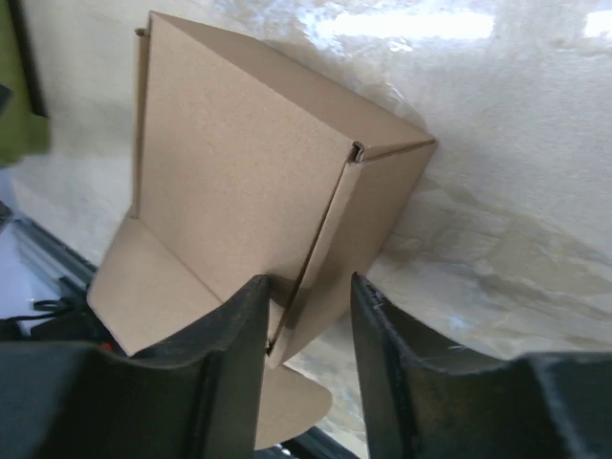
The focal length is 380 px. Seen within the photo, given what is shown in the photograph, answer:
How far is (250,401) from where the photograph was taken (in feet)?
0.32

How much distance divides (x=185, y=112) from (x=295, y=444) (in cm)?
24.4

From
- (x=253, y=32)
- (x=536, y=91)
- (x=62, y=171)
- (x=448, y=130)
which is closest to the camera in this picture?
(x=536, y=91)

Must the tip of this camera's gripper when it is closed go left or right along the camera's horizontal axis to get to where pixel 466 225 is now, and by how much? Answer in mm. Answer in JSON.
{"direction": "right", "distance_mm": 63}

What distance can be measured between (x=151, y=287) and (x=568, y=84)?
193 mm

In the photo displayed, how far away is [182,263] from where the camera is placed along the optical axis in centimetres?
17.9

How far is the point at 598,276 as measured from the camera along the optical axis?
0.13m

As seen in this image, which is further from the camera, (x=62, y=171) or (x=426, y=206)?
(x=62, y=171)

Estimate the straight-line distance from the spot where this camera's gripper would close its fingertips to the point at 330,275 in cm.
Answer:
1.4

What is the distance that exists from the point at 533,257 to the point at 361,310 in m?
0.07

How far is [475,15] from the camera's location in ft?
0.42

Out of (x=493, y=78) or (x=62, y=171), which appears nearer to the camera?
(x=493, y=78)

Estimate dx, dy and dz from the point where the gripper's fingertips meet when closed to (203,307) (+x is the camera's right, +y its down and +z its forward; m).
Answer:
(-0.049, 0.015, 0.022)

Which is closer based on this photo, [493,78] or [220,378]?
[220,378]

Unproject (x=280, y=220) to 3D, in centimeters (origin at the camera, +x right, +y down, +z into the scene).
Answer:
(-1.1, -0.5, 12.7)

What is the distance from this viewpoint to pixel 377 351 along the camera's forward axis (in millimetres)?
87

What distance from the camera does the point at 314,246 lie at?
12.2 cm

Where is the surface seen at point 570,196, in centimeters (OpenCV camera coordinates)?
(8.8, -1.3, 12.7)

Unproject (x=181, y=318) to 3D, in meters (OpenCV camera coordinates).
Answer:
(-0.063, 0.040, 0.178)

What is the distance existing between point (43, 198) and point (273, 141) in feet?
1.63

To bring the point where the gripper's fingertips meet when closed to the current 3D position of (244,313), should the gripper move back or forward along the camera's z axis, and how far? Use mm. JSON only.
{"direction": "back", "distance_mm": 49}

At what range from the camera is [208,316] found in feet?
0.32

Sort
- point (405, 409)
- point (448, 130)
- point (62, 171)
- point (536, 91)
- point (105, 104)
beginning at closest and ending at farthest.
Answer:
point (405, 409) → point (536, 91) → point (448, 130) → point (105, 104) → point (62, 171)

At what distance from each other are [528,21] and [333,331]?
169mm

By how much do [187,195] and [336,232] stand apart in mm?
75

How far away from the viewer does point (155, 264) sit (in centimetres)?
18.8

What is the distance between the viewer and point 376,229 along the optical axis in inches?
5.97
